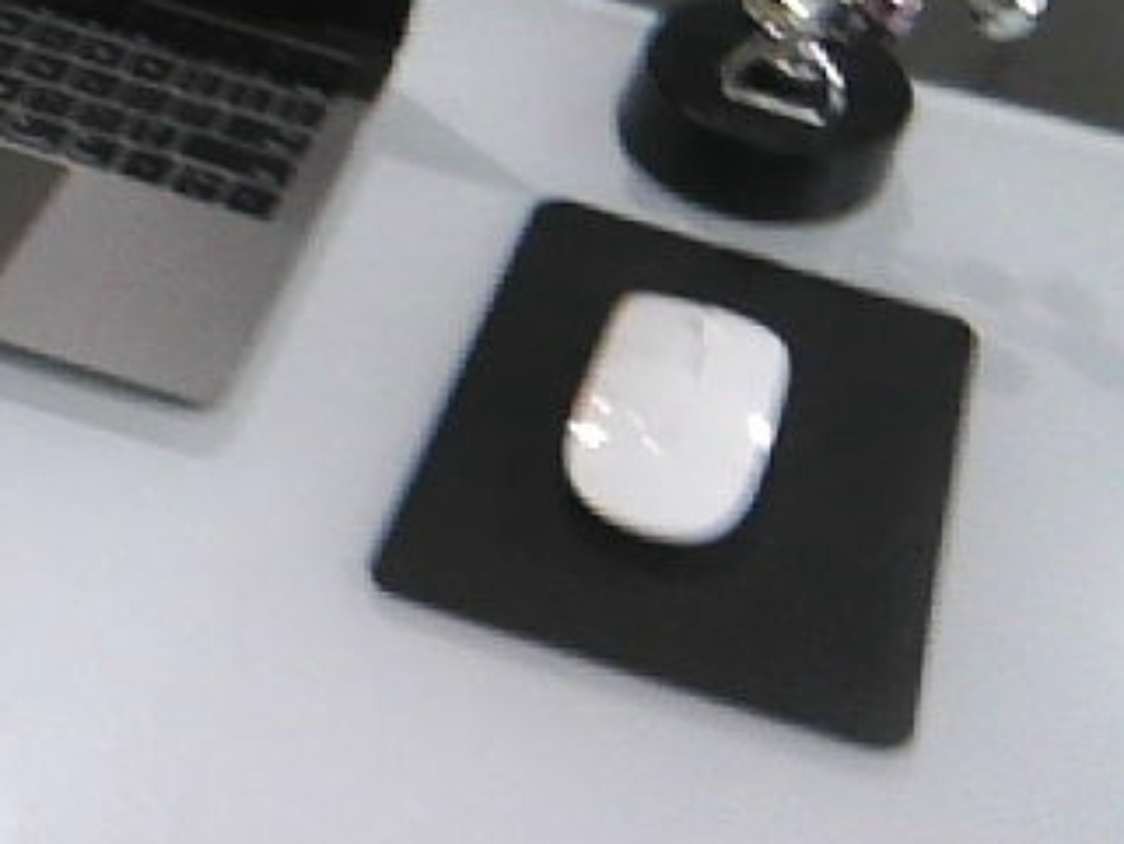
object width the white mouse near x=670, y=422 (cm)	6.0
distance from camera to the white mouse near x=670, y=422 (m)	0.526
